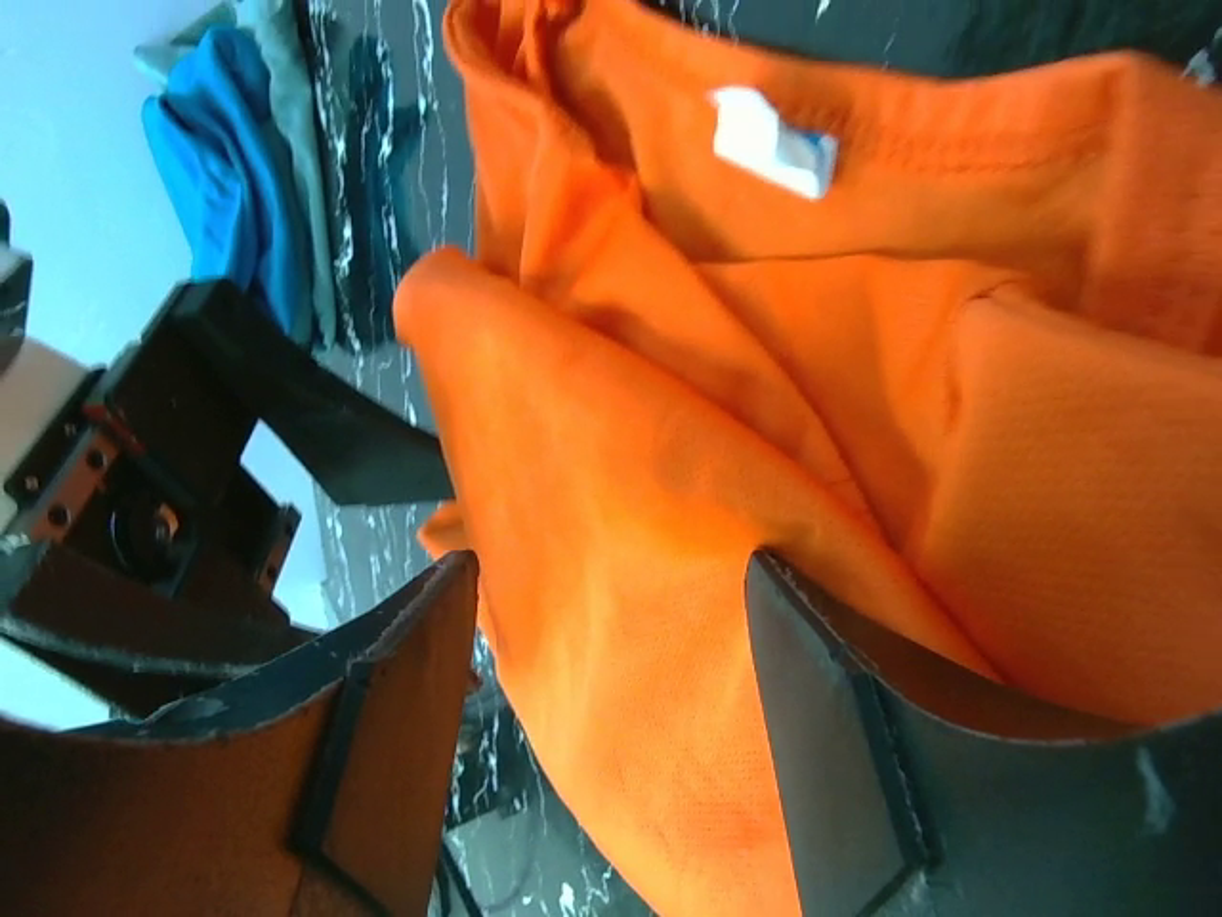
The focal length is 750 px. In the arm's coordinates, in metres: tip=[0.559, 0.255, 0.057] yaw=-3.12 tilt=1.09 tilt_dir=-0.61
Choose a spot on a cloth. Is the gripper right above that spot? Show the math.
Cloth: at (930, 381)
Where the gripper would land: (663, 548)
Error right in the picture ≈ 0.045 m
Error up in the picture ≈ 0.041 m
Picture right, in the arm's axes = (cos(yaw), sin(yaw)) = (cos(-3.12), sin(-3.12)) = (-1.000, -0.022)
Picture up, in the arm's axes = (-sin(yaw), cos(yaw)) = (0.022, -1.000)
Move = error right × picture right + error up × picture up = 0.045 × (-1.000, -0.022) + 0.041 × (0.022, -1.000) = (-0.044, -0.042) m
Target = tip + move = (0.559, 0.255) + (-0.044, -0.042) = (0.515, 0.213) m
Length of the move = √((-0.044)² + (-0.042)²) = 0.061 m
Lined up (within 0.02 m)? 0.061 ≥ 0.02, so no
